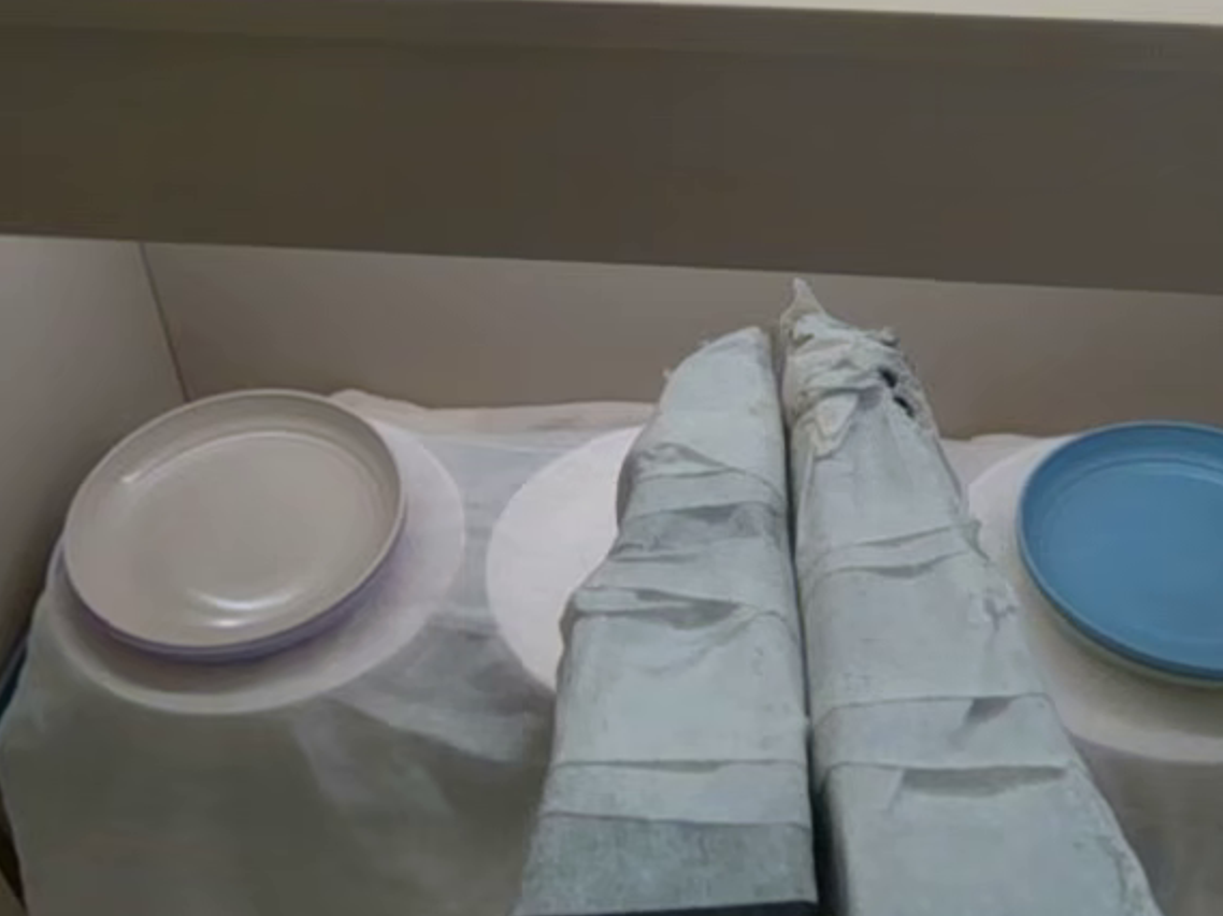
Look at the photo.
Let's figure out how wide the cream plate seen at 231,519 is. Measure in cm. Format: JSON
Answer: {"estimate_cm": 19.2}
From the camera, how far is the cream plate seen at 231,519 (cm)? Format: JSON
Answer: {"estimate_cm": 81.4}
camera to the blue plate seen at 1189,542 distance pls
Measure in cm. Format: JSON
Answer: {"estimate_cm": 80.1}
